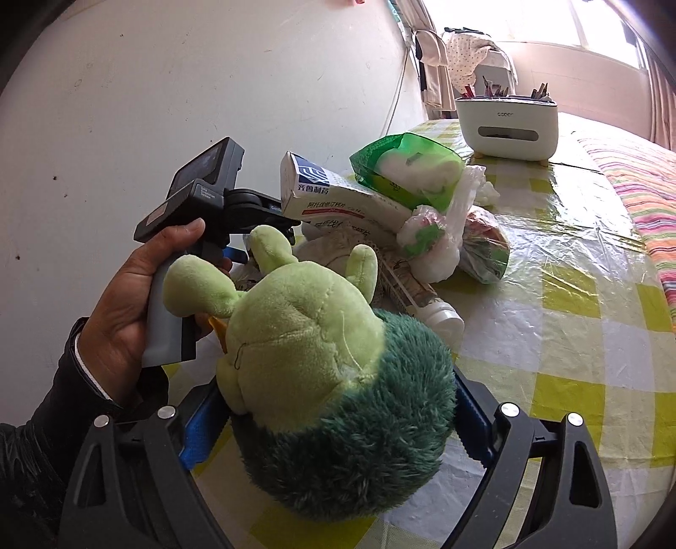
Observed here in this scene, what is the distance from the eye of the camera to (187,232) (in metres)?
0.15

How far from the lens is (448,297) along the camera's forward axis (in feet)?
0.63

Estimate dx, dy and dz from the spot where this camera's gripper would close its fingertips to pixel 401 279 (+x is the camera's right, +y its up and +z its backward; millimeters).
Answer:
(44, 42, -51)

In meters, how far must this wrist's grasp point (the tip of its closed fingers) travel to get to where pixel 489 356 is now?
0.10

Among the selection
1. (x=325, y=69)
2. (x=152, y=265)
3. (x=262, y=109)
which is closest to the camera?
(x=152, y=265)

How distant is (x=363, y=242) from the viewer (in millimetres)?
195

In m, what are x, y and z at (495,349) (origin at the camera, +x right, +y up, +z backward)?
(0.103, -0.041, -0.144)

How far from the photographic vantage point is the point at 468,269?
177 millimetres

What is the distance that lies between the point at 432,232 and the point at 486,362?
90mm

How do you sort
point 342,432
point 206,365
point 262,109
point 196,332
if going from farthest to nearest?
point 262,109
point 206,365
point 196,332
point 342,432

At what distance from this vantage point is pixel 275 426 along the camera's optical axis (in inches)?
2.85

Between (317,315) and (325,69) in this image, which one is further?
(325,69)

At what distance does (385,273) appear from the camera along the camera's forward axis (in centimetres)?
19.6

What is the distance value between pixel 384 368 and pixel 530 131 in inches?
18.40

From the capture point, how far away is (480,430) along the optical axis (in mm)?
67

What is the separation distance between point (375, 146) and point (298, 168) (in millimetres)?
80

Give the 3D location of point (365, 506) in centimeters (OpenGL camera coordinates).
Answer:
(0.9, -7.1, -6.2)

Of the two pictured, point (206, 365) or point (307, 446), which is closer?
point (307, 446)

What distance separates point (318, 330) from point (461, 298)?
150 millimetres

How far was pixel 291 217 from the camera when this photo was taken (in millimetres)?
158

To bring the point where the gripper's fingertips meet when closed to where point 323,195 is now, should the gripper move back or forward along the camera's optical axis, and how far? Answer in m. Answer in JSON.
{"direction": "forward", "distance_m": 0.025}

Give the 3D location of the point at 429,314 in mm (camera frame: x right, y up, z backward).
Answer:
(55, -16, -148)

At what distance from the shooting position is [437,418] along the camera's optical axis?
74mm

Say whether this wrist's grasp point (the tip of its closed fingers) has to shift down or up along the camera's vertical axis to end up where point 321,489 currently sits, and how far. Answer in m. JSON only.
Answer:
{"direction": "down", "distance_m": 0.027}

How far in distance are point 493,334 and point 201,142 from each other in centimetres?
63.7

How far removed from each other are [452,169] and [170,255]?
20.6 cm

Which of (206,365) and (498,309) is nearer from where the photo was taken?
(498,309)
